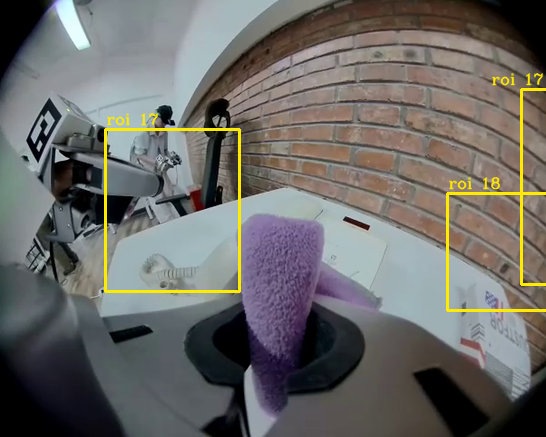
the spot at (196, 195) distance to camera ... 1496mm
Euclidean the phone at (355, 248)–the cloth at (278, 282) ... 128mm
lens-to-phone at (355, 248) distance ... 143mm
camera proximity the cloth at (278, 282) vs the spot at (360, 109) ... The cloth at (278, 282)
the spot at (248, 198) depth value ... 466mm
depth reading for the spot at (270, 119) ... 522mm
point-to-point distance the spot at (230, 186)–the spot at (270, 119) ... 638mm
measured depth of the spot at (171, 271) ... 163mm
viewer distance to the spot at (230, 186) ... 1047mm
